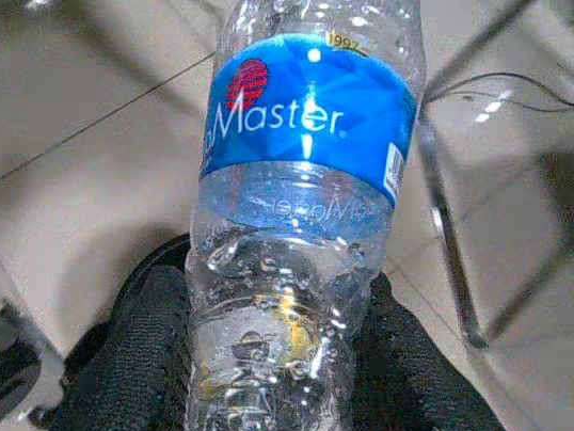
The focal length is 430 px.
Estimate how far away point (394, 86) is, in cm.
8.7
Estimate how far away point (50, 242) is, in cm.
74.9
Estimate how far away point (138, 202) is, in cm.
76.9
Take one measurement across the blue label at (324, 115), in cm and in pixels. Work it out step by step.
True size ≈ 4.4 cm
Opposite edges: (210, 101), (411, 127)
Size in the image = √((411 − 210)² + (127 − 101)²) = 203 px
